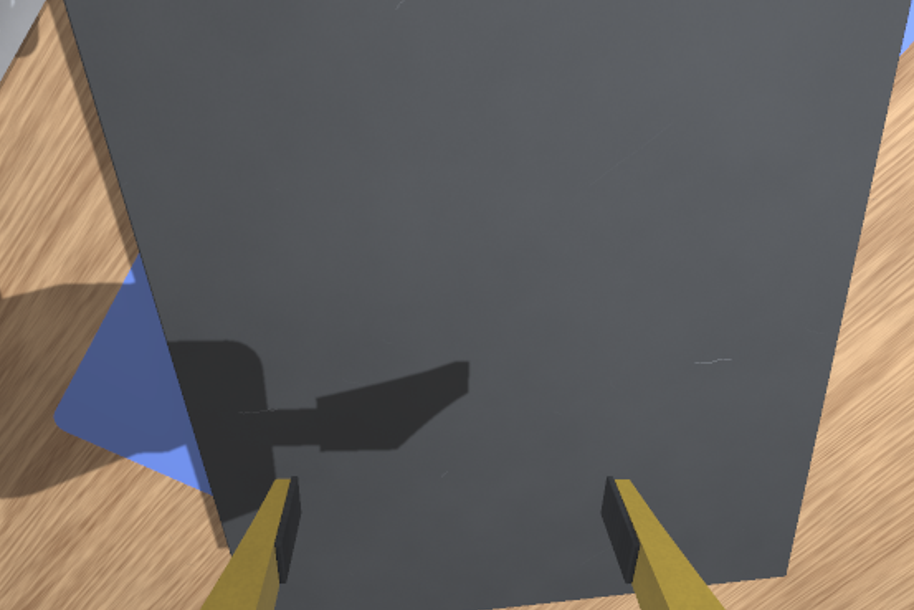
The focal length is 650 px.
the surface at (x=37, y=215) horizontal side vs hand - left
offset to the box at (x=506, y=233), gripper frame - 0.8 in to the right, 1.5 in up, 2.7 in forward
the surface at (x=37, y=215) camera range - 10.0 in
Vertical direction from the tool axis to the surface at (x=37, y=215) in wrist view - up
